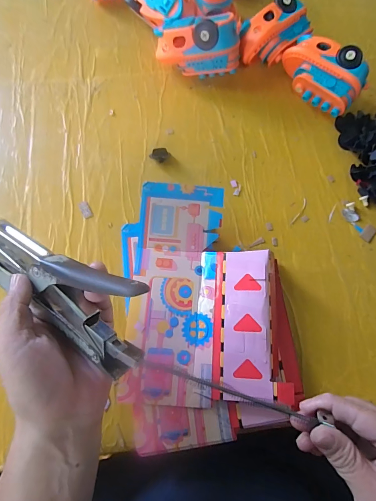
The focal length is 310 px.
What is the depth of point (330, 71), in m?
0.461
